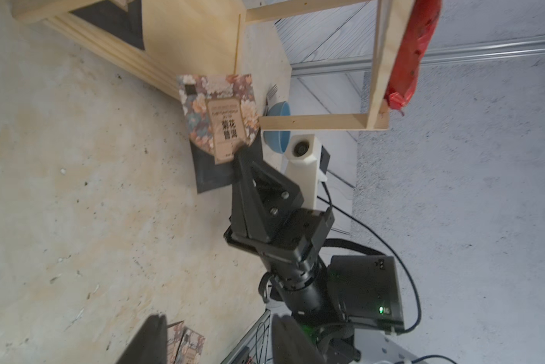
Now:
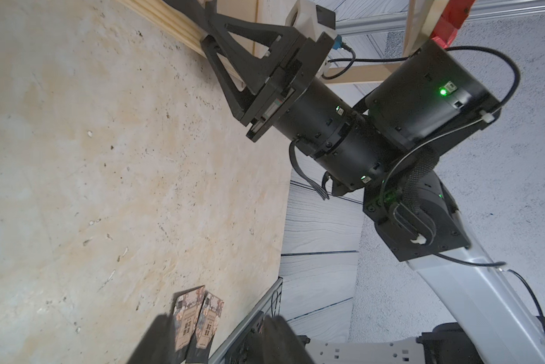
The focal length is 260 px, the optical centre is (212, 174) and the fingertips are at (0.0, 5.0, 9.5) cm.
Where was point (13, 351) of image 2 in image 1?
out of view
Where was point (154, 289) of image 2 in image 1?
[127, 327]
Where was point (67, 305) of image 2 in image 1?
[29, 347]
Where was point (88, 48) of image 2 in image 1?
[65, 91]
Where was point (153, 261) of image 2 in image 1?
[126, 297]
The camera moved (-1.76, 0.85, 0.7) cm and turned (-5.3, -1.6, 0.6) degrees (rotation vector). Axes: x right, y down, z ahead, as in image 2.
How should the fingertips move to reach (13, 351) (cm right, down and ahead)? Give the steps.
Same point in image 1: out of view, so can't triangulate
Depth: about 16.4 cm
Right of the camera: about -12.6 cm
Down from the camera: about 10.4 cm
Offset = (right, down, depth) - fingertips = (-12.6, 10.4, 16.4) - (0.0, 5.0, 9.5) = (-12.6, 5.4, 6.9) cm
Would the fingertips close on that exact spot? no
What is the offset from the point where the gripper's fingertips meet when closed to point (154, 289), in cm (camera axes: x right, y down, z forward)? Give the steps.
Same point in image 1: (127, 327)
Lens distortion: small
Corrected for the turn = (127, 327) rotated by (5.3, 1.6, -0.6) degrees = (140, 296)
Disparity in x = 140 - 154 = -14 px
Pixels from centre = 140 - 212 = -72 px
Depth = (focal length * move right - pixels from centre * move ahead) / disparity = (260 * (-1.76) - (-72) * 0.7) / (-14) = (-457.6 - (-50.4)) / (-14) = -407.2 / (-14) = 29.1 cm
Right of the camera: about -6.5 cm
Down from the camera: about 12.0 cm
Offset = (right, down, depth) - fingertips = (-6.5, 12.0, 29.1) - (0.0, 5.0, 9.5) = (-6.5, 7.0, 19.6) cm
Would the fingertips close on that exact spot? no
